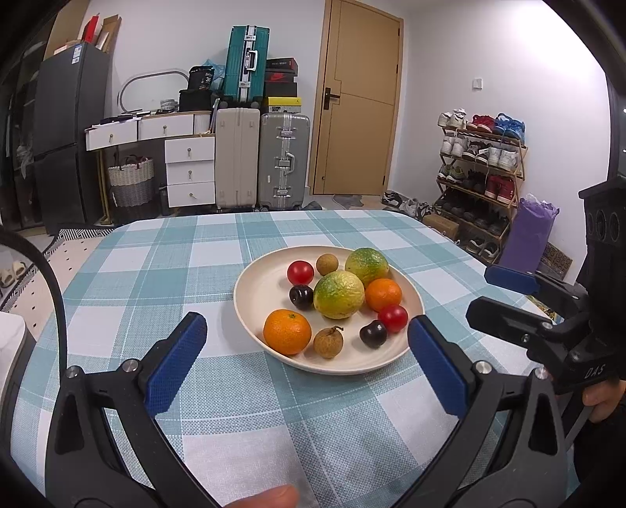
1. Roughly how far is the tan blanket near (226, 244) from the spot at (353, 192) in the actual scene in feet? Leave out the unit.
no tan blanket in this image
